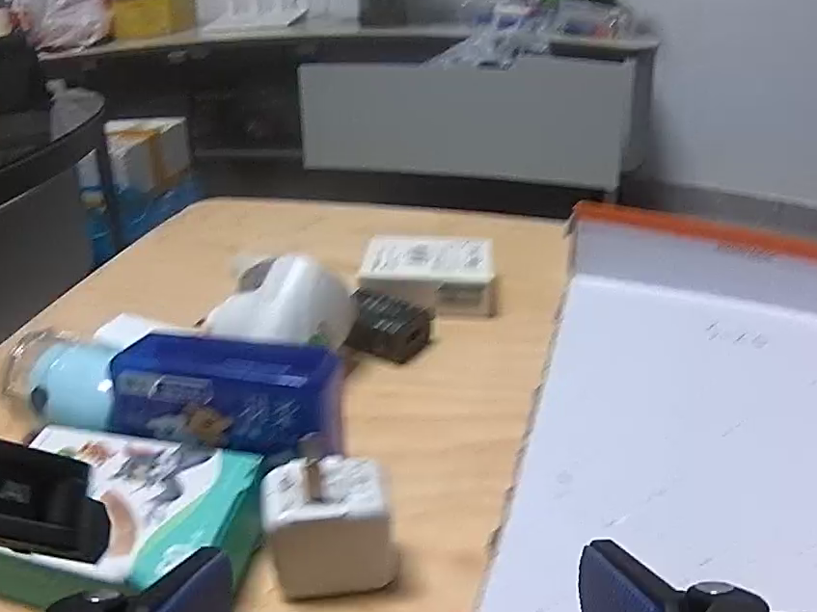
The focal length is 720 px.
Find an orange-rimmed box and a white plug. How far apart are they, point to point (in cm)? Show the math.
Orange-rimmed box: pixel (774, 414), depth ≈ 32.6 cm
White plug: pixel (323, 510), depth ≈ 22.3 cm
Offset across the image ≈ 21.0 cm
Depth offset = 32.6 - 22.3 = 10.3 cm
Total distance = √(offset across the image² + depth offset²) = √(21.0² + 10.3²) = 23.4 cm
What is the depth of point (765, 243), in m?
0.405
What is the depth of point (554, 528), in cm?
26.8
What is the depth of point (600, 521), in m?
0.269
